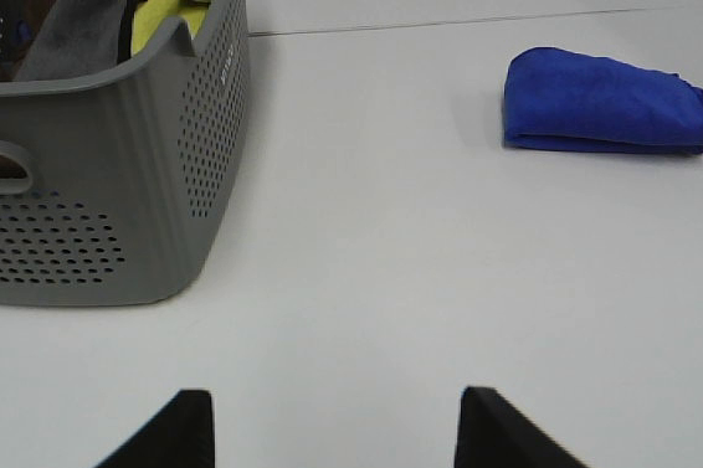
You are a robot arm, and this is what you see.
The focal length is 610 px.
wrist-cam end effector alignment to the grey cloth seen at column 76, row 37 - Left by 18.1 centimeters, up by 7.1 centimeters.
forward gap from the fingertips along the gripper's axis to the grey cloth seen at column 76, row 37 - 38.0 centimeters.
